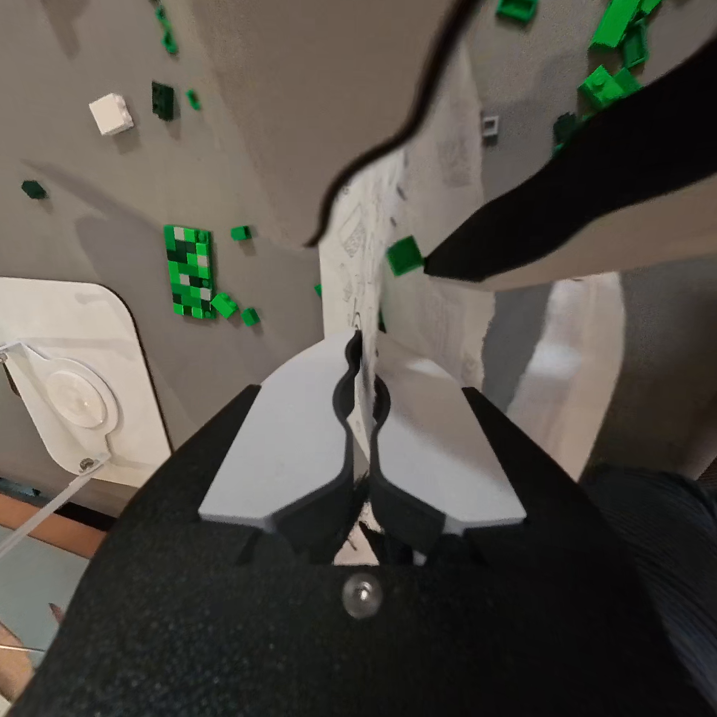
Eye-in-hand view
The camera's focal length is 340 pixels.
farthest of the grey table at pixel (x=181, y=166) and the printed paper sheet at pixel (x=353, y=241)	the grey table
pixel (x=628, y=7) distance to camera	14.3 cm
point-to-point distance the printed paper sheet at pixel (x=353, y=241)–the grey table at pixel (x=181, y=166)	16.4 cm
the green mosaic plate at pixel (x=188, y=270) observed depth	24.8 cm
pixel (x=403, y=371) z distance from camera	10.2 cm
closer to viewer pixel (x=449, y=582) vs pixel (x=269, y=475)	pixel (x=449, y=582)
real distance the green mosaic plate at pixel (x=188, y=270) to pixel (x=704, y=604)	34.5 cm
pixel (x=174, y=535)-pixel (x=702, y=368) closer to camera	pixel (x=174, y=535)
